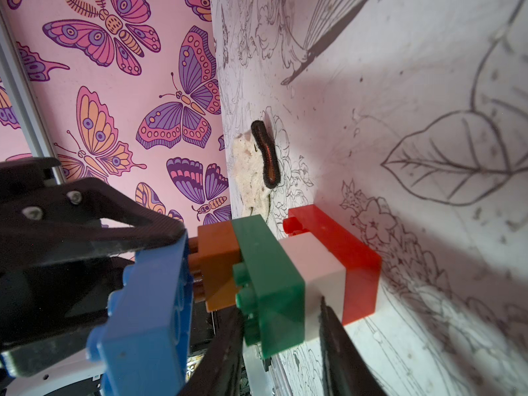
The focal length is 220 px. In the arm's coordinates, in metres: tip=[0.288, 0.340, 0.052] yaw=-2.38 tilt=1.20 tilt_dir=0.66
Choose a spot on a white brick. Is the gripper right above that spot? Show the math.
White brick: pixel (312, 271)
Spot straight below the gripper: (282, 320)
Offset right in the picture ≈ 0.001 m
Offset up in the picture ≈ 0.021 m
Picture right, in the arm's axes = (cos(yaw), sin(yaw)) = (cos(-2.38), sin(-2.38)) = (-0.724, -0.690)
Picture up, in the arm's axes = (-sin(yaw), cos(yaw)) = (0.690, -0.724)
Move = offset right × picture right + offset up × picture up = 0.001 × (-0.724, -0.690) + 0.021 × (0.690, -0.724) = (0.014, -0.016) m
New position = tip + move = (0.288, 0.340) + (0.014, -0.016) = (0.302, 0.324) m
Length of the move = √(0.014² + (-0.016)²) = 0.021 m
Lined up (within 0.02 m)? 0.021 ≥ 0.02, so no
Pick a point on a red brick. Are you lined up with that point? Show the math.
Red brick: pixel (353, 268)
Spot straight below the gripper: (282, 320)
Offset right in the picture ≈ 0.005 m
Offset up in the picture ≈ 0.021 m
Picture right, in the arm's axes = (cos(yaw), sin(yaw)) = (cos(-2.38), sin(-2.38)) = (-0.724, -0.690)
Picture up, in the arm's axes = (-sin(yaw), cos(yaw)) = (0.690, -0.724)
Move = offset right × picture right + offset up × picture up = 0.005 × (-0.724, -0.690) + 0.021 × (0.690, -0.724) = (0.011, -0.019) m
New position = tip + move = (0.288, 0.340) + (0.011, -0.019) = (0.299, 0.321) m
Length of the move = √(0.011² + (-0.019)²) = 0.022 m
Lined up (within 0.02 m)? 0.022 ≥ 0.02, so no
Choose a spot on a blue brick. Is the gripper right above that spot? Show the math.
Blue brick: pixel (144, 308)
Spot straight below the gripper: (282, 320)
Offset right in the picture ≈ -0.007 m
Offset up in the picture ≈ 0.018 m
Picture right, in the arm's axes = (cos(yaw), sin(yaw)) = (cos(-2.38), sin(-2.38)) = (-0.724, -0.690)
Picture up, in the arm's axes = (-sin(yaw), cos(yaw)) = (0.690, -0.724)
Move = offset right × picture right + offset up × picture up = -0.007 × (-0.724, -0.690) + 0.018 × (0.690, -0.724) = (0.017, -0.008) m
New position = tip + move = (0.288, 0.340) + (0.017, -0.008) = (0.305, 0.332) m
Length of the move = √(0.017² + (-0.008)²) = 0.019 m
Lined up (within 0.02 m)? 0.019 < 0.02, so yes
